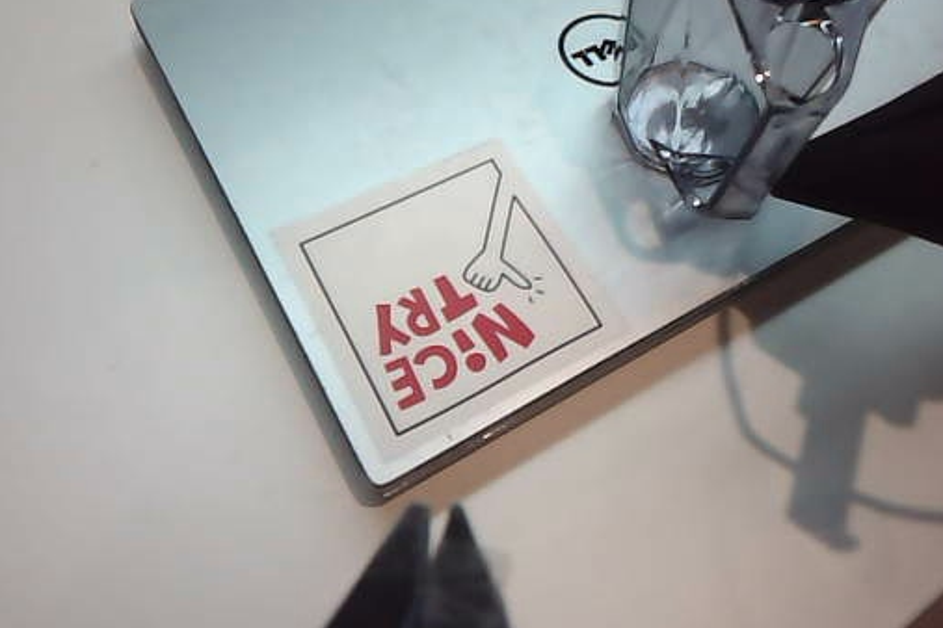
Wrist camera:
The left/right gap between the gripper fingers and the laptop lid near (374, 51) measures 5.1 cm to the left.
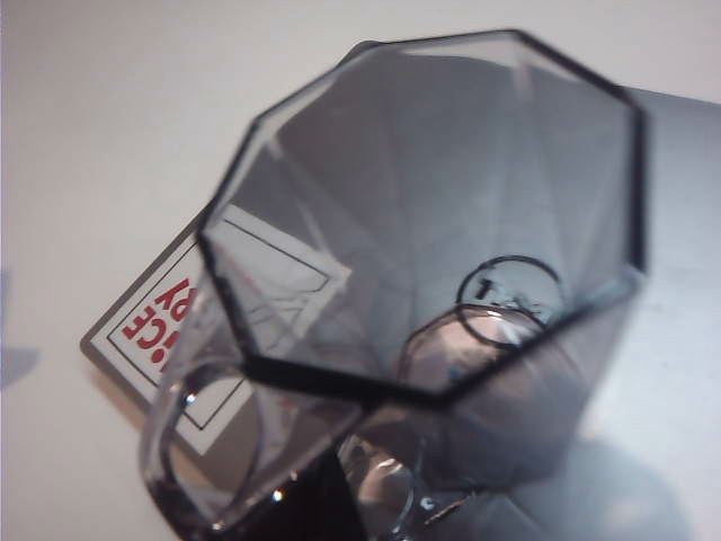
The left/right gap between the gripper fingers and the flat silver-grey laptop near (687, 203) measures 12.1 cm to the right.
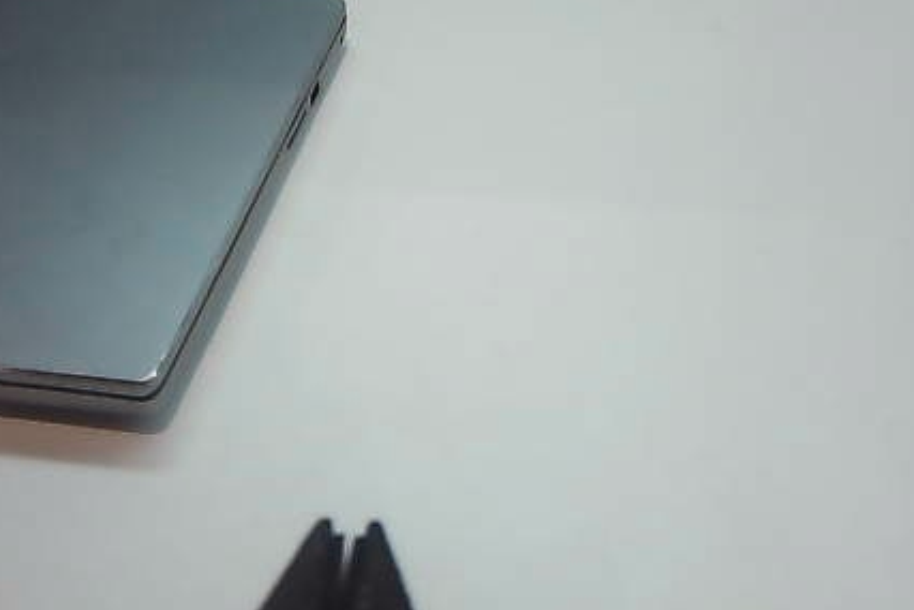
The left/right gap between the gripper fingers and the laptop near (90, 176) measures 11.0 cm to the left.
